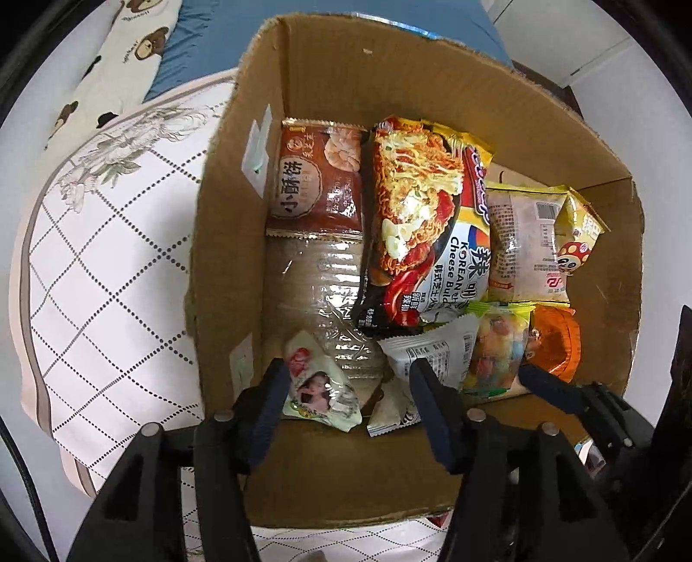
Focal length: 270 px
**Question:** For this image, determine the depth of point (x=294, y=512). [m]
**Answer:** 0.099 m from the camera.

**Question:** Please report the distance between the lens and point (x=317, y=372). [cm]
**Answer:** Maybe 16.5 cm.

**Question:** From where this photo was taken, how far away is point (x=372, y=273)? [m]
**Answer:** About 0.172 m from the camera.

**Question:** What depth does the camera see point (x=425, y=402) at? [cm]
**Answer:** The camera is 9.3 cm from point (x=425, y=402).

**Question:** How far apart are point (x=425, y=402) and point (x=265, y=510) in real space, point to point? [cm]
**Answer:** It's about 10.1 cm.

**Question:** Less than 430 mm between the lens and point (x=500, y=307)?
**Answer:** Yes

